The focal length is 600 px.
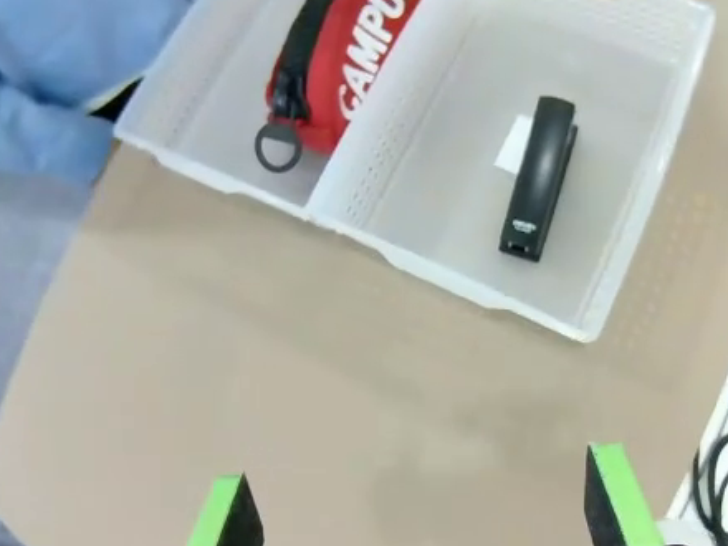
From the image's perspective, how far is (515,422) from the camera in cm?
42.6

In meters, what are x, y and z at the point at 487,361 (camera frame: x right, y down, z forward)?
(0.093, 0.066, 0.442)

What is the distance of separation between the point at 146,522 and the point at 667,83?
0.59 meters

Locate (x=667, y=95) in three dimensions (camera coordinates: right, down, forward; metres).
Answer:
(0.256, -0.154, 0.451)

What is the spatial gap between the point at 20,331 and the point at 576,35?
181.6 cm

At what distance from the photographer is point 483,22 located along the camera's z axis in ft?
1.67

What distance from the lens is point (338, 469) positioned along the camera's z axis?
450 millimetres

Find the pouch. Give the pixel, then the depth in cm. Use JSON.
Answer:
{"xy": [368, 30], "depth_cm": 47.7}

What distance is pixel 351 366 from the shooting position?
0.47 metres

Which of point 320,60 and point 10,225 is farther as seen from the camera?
point 10,225

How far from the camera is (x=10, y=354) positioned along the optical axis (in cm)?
169.3

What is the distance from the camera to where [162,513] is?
1.565 ft

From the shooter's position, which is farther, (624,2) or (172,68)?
(172,68)

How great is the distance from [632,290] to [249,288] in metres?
0.31

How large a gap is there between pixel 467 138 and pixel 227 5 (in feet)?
0.87

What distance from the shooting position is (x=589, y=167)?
455mm

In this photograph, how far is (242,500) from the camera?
0.440 feet

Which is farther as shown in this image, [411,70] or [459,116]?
[459,116]
